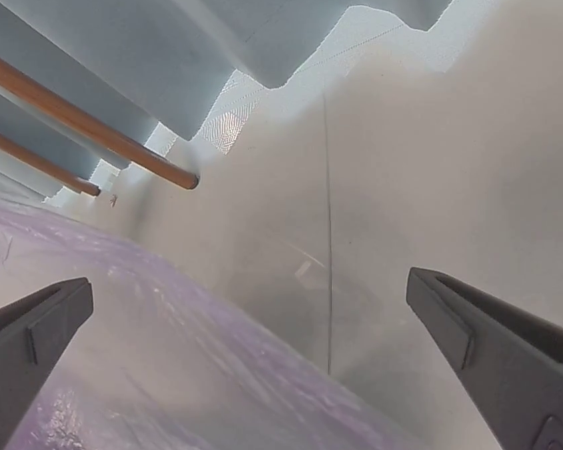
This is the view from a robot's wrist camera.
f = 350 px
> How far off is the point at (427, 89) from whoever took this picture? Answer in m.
around 0.339 m
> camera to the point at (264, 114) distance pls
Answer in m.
around 0.483 m
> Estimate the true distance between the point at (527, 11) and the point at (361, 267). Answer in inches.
around 12.7 in
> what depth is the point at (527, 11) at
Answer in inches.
around 11.1 in
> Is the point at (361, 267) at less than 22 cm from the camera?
no
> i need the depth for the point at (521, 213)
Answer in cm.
around 25.6 cm
